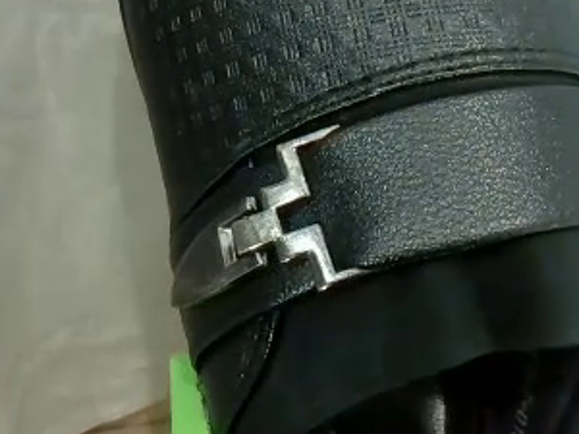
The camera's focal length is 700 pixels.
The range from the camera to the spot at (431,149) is 9 cm.
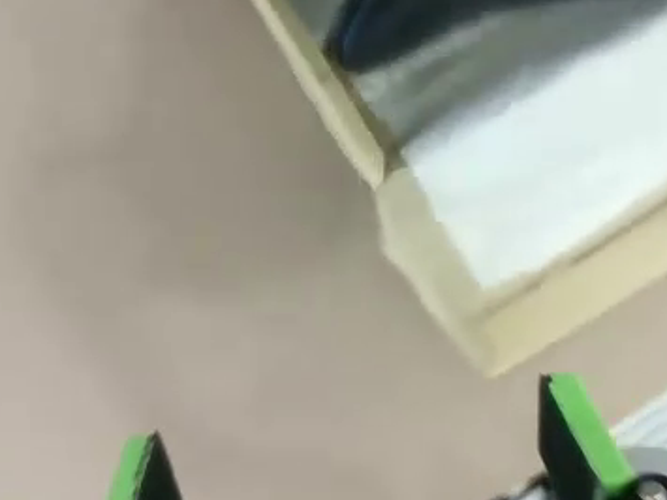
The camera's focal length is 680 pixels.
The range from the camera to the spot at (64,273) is 46 cm.
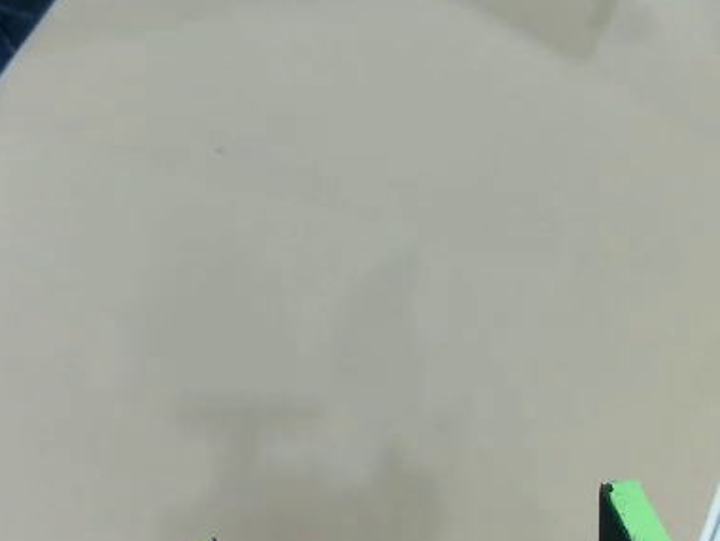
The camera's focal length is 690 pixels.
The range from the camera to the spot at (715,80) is 52 cm.
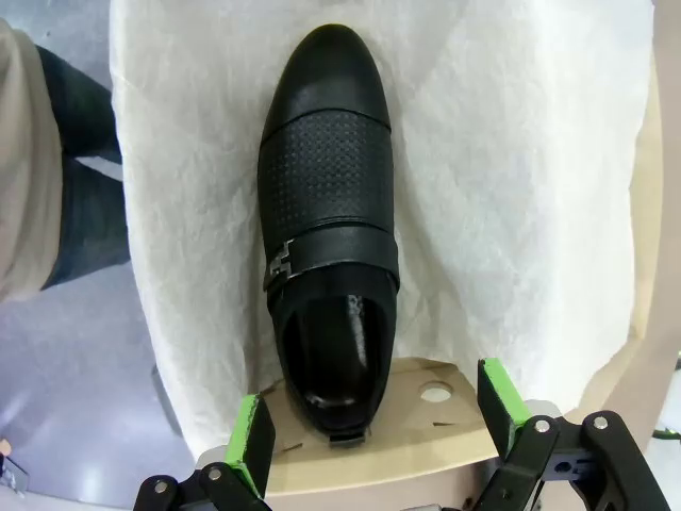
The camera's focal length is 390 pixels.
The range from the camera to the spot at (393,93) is 27 cm.
